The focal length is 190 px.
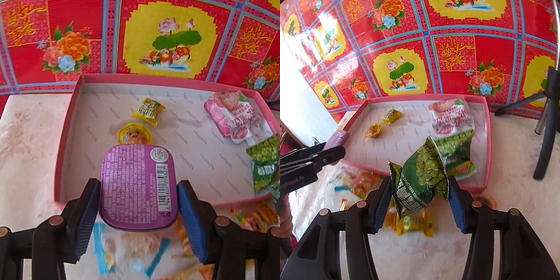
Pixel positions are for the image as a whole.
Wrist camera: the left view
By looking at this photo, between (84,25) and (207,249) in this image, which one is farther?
(84,25)

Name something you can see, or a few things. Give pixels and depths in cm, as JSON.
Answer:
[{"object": "pink-and-white pouch", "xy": [236, 115], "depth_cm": 22.8}, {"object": "pink box", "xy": [70, 146], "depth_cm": 19.4}, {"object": "blue-edged wrapper", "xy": [126, 252], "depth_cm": 14.9}, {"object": "purple tin", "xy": [138, 186], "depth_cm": 10.9}, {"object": "orange-yellow jelly cup", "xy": [134, 134], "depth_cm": 20.0}, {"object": "yellow candy", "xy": [147, 110], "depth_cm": 22.5}]

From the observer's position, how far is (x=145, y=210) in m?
0.103

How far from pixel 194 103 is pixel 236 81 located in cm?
7.7

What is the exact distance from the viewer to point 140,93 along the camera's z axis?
26.4 cm

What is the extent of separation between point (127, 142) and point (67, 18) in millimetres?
157

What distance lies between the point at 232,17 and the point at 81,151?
23.9cm

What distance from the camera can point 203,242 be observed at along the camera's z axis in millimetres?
68

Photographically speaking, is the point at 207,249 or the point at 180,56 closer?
the point at 207,249

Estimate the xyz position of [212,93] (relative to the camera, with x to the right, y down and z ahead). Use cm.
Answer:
(11.1, -7.0, 27.2)

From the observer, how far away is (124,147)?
0.413ft

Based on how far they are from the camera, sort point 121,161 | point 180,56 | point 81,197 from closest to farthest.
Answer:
point 81,197
point 121,161
point 180,56

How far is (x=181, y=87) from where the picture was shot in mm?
263

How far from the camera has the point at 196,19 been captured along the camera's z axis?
0.603ft

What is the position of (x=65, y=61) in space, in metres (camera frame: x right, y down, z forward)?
(-0.095, -0.100, 0.218)

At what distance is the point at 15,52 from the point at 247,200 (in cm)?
32.0

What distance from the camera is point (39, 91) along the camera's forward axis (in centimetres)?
25.1

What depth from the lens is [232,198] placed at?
0.191 m
